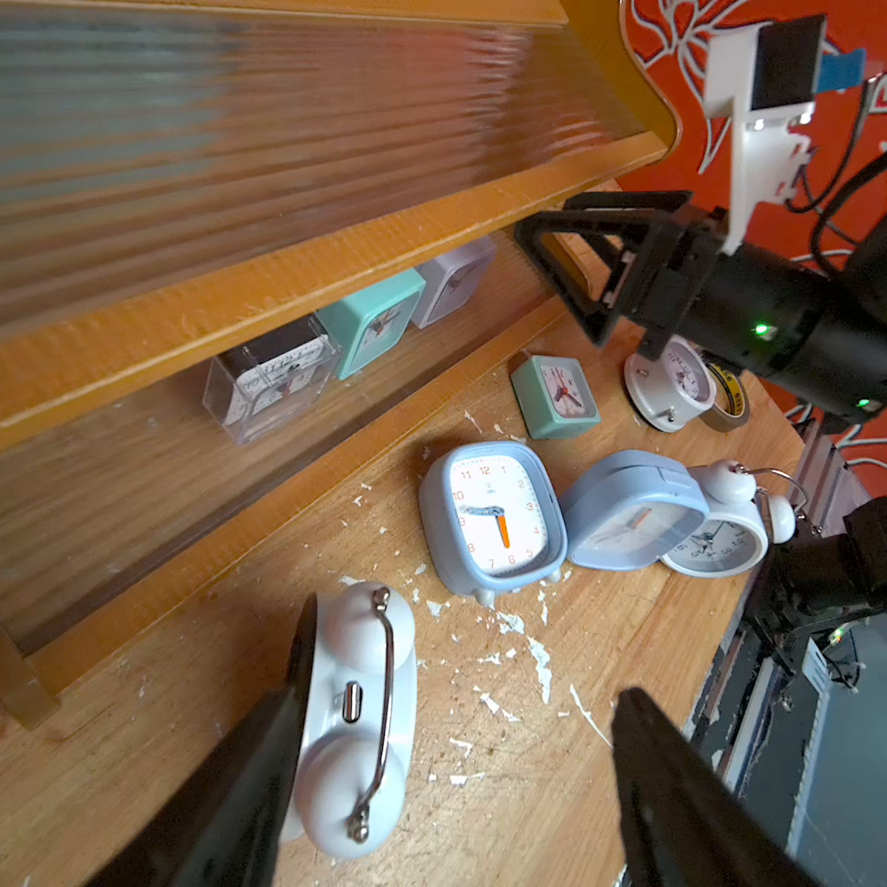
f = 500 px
700 millimeters forward along the gripper axis — would that still leave it short of the teal clock at (551, 383)? (yes/no)
=> No.
Left/right offset of the teal clock at (551, 383) with respect to the end effector? Roughly is fine.
=> I need to move sideways to line up with the teal clock at (551, 383), and the move is 86 millimeters to the right.
